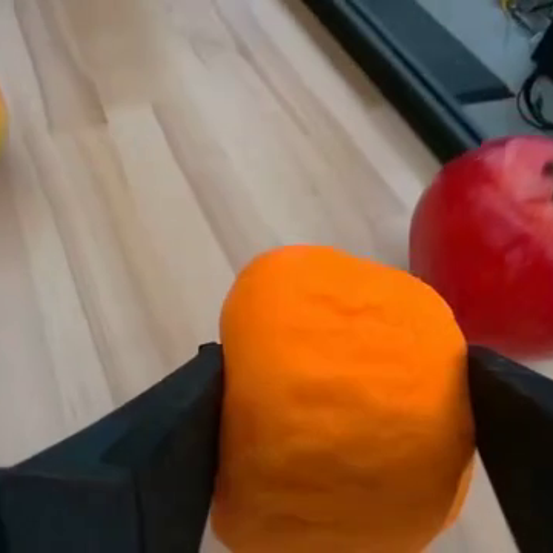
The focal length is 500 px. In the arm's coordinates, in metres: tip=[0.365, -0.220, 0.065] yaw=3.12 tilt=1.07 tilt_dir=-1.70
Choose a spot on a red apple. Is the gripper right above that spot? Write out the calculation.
Red apple: at (532, 238)
Where the gripper would land: (352, 362)
Gap right in the picture ≈ 0.059 m
Gap up in the picture ≈ 0.049 m
Picture right, in the arm's axes = (cos(yaw), sin(yaw)) = (cos(3.12), sin(3.12)) = (-1.000, 0.022)
Picture up, in the arm's axes = (-sin(yaw), cos(yaw)) = (-0.022, -1.000)
Move = gap right * picture right + gap up * picture up = 0.059 * (-1.000, 0.022) + 0.049 * (-0.022, -1.000) = (-0.060, -0.048) m
New position = tip + move = (0.365, -0.220) + (-0.060, -0.048) = (0.305, -0.268) m
Length of the move = sqrt((-0.060)^2 + (-0.048)^2) = 0.077 m
Lined up (within 0.02 m)? 0.077 >= 0.02, so no
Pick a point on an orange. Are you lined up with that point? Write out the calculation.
Orange: at (340, 383)
Where the gripper would land: (352, 362)
Gap right in the picture ≈ -0.008 m
Gap up in the picture ≈ -0.013 m
Picture right, in the arm's axes = (cos(yaw), sin(yaw)) = (cos(3.12), sin(3.12)) = (-1.000, 0.022)
Picture up, in the arm's axes = (-sin(yaw), cos(yaw)) = (-0.022, -1.000)
Move = gap right * picture right + gap up * picture up = -0.008 * (-1.000, 0.022) + (-0.013) * (-0.022, -1.000) = (0.008, 0.013) m
New position = tip + move = (0.365, -0.220) + (0.008, 0.013) = (0.373, -0.207) m
Length of the move = sqrt(0.008^2 + 0.013^2) = 0.015 m
Lined up (within 0.02 m)? 0.015 < 0.02, so yes
